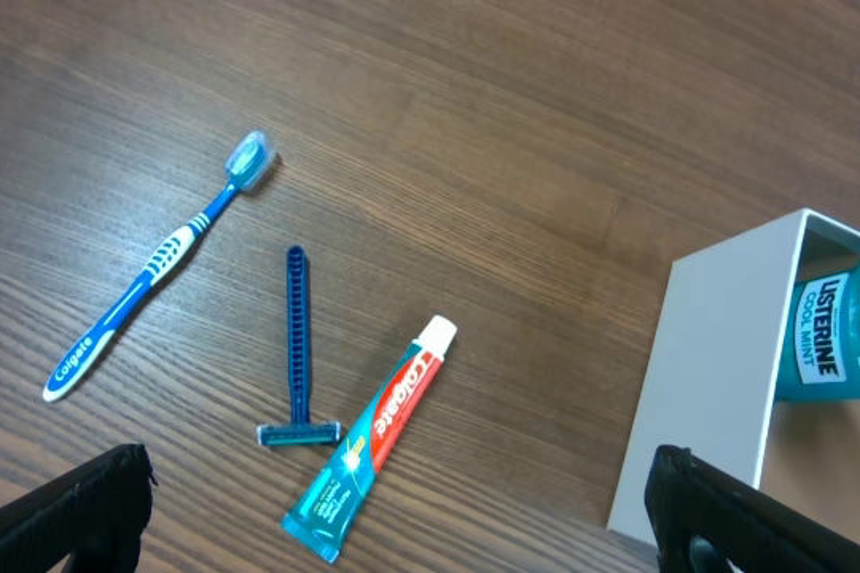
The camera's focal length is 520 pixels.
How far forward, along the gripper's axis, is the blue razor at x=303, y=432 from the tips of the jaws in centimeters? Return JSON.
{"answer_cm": 14.5}

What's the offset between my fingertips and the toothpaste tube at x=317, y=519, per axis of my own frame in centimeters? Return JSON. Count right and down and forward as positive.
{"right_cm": -4.4, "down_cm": 15.9, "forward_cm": 12.0}

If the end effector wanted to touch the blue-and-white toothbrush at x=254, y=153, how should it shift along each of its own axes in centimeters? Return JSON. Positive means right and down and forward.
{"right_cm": -8.7, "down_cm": -0.9, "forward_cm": 23.7}

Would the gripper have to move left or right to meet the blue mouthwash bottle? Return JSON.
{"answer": "right"}

